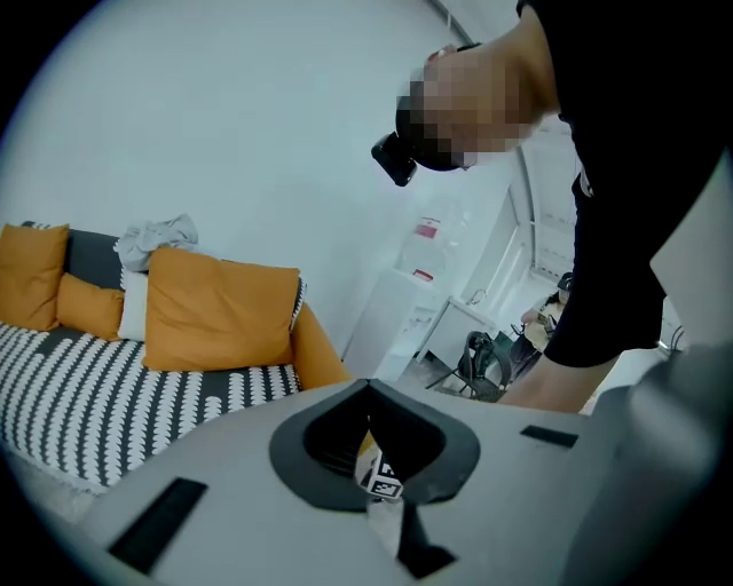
The distance from the camera to the spot at pixel 460,224 is 0.79 m.
Seen from the camera, the spot at pixel 523,271 lies at a depth of 3.12 m.
Measured point to point, the spot at pixel 523,271 and the spot at pixel 485,205 are 3.14 m apart.
By my estimate, the spot at pixel 485,205 is 1.28 m from the camera.
Between the spot at pixel 472,242 and the spot at pixel 496,276, the one closer to the camera is the spot at pixel 472,242.
